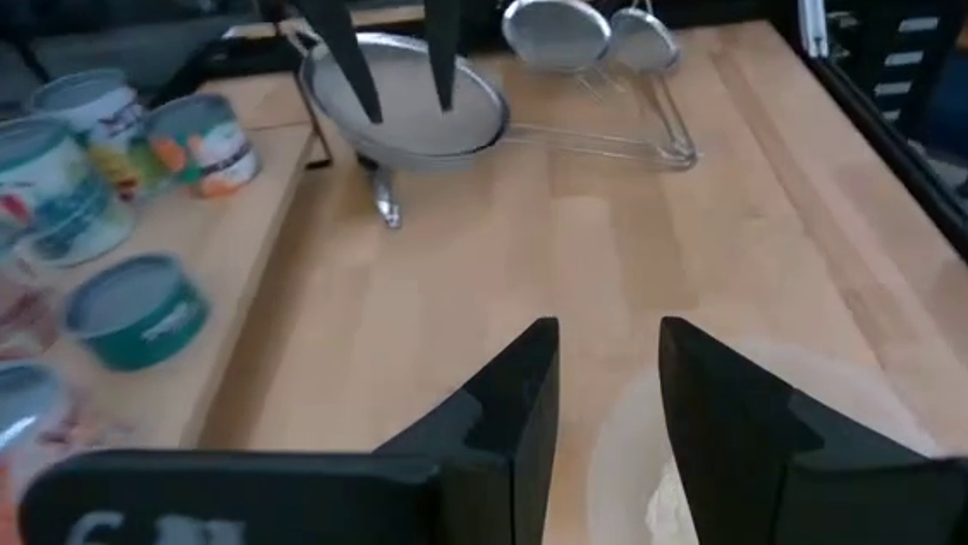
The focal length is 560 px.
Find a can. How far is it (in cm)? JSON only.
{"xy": [200, 141], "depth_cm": 40.8}
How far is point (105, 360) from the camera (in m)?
0.308
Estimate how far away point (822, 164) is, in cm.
47.3
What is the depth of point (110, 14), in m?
3.055
